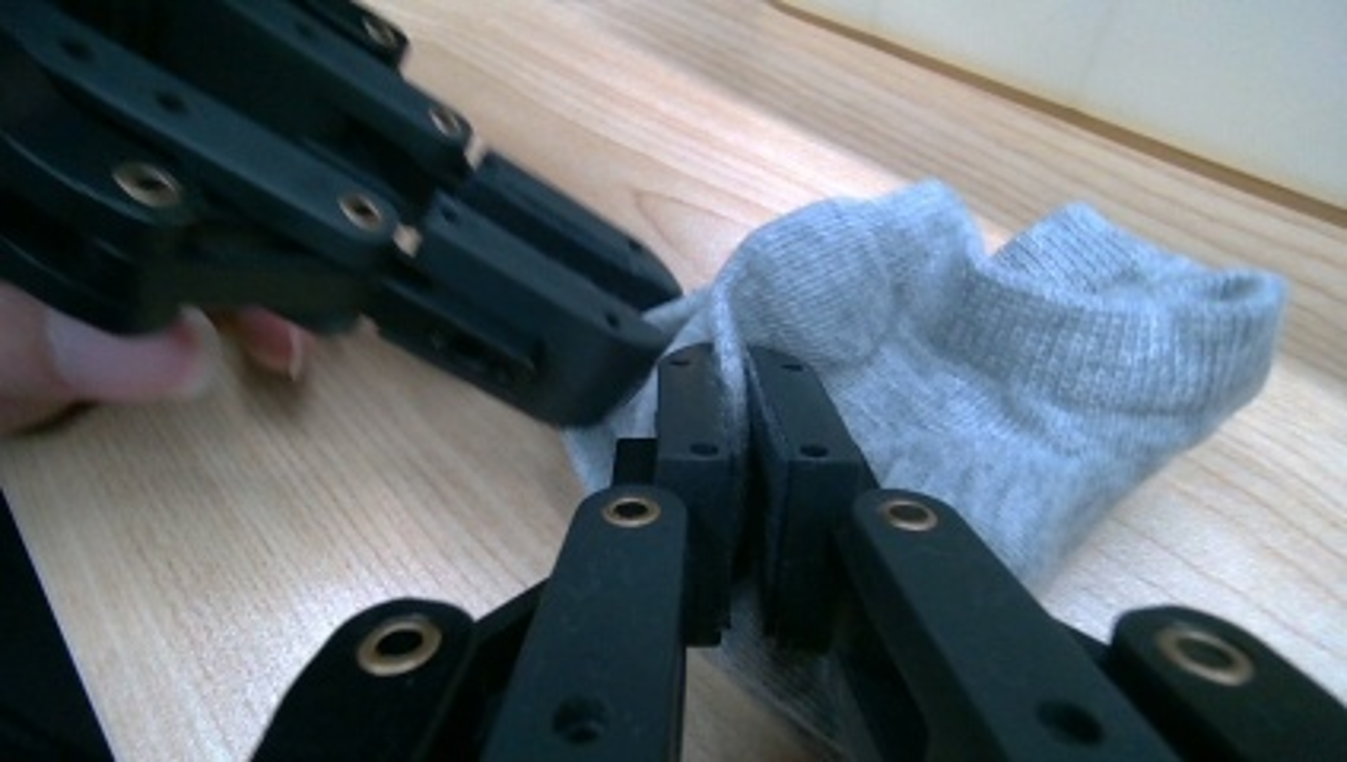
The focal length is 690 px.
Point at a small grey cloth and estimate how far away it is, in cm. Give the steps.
Position in the image: (1037, 366)
Endpoints: (755, 233), (1185, 446)
Apparent size = √((1185 − 755)² + (446 − 233)²) = 480 px
Actual size ≈ 5.9 cm
Distance = focal length × actual size / apparent size = 690 × 5.9 / 480 = 8.5 cm
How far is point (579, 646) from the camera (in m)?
0.051
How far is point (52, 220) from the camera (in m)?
0.076
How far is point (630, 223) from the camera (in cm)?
16.2
